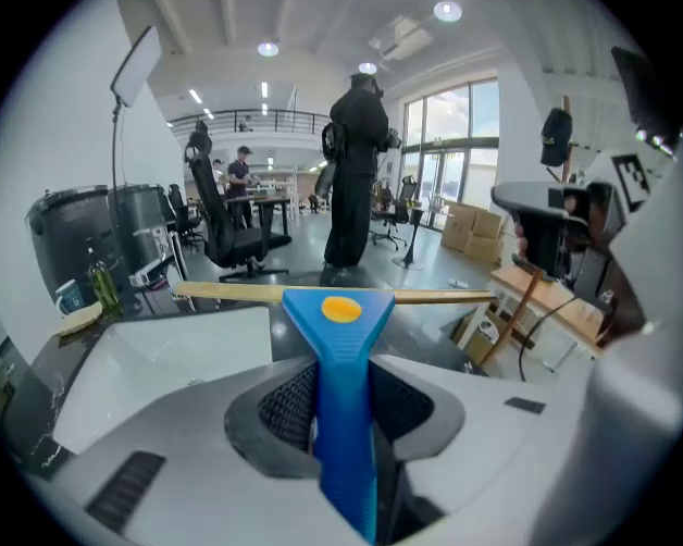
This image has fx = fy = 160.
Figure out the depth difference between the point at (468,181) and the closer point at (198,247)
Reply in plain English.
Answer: The depth of the point at (468,181) minus the depth of the point at (198,247) comes out to 1.06 meters.
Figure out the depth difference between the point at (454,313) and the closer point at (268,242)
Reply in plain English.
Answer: The depth of the point at (454,313) minus the depth of the point at (268,242) comes out to 0.17 meters.
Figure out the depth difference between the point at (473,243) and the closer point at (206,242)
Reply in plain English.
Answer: The depth of the point at (473,243) minus the depth of the point at (206,242) comes out to 1.72 meters.
